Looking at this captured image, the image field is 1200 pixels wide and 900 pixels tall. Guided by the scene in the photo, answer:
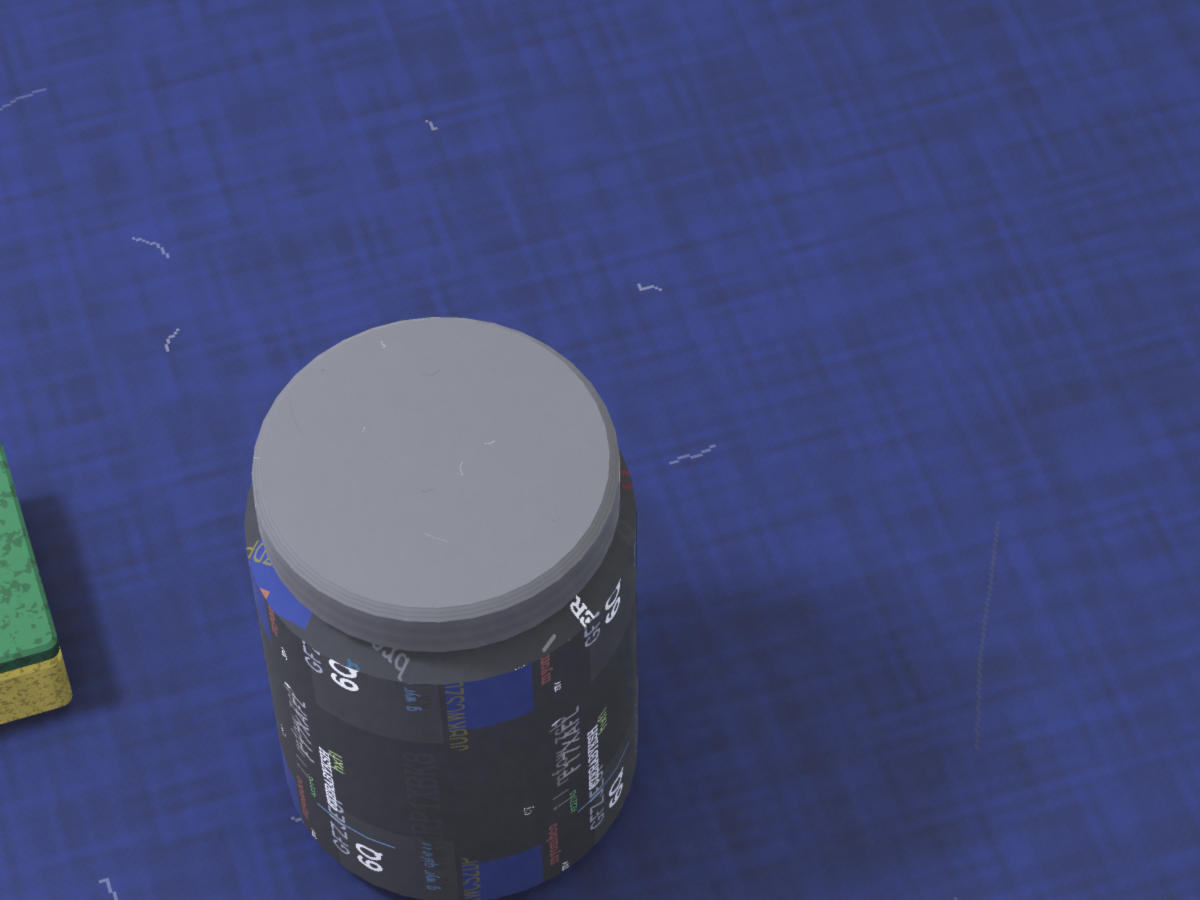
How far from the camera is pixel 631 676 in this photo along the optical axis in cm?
74.5

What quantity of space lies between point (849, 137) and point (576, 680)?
0.758 ft

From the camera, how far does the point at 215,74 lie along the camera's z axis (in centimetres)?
90.5

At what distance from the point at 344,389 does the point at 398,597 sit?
0.050 metres

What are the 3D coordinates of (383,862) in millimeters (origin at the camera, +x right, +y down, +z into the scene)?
(-46, 88, 757)

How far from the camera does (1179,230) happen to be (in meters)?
0.873

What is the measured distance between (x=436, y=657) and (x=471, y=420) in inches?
1.89

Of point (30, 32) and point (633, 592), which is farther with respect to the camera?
point (30, 32)

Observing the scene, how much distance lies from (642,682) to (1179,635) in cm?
12.3

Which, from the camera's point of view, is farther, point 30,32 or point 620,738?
point 30,32

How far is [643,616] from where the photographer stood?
0.812 metres

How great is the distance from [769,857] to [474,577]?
133 millimetres

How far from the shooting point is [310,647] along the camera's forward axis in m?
0.694

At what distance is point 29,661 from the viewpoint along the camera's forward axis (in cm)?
77.9

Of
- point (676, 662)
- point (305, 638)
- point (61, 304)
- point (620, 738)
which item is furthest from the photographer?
point (61, 304)

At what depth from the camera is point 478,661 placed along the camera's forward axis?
688 millimetres

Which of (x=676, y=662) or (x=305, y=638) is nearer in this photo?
(x=305, y=638)

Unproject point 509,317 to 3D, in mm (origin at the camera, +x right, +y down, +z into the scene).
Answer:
(-22, -32, 861)

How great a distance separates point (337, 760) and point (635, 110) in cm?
23.4

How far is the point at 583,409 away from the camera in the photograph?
0.700 m

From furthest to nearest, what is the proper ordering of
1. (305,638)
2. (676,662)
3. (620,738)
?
(676,662), (620,738), (305,638)

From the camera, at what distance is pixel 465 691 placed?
692mm

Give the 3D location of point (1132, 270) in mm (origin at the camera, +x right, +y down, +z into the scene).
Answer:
(130, -44, 867)
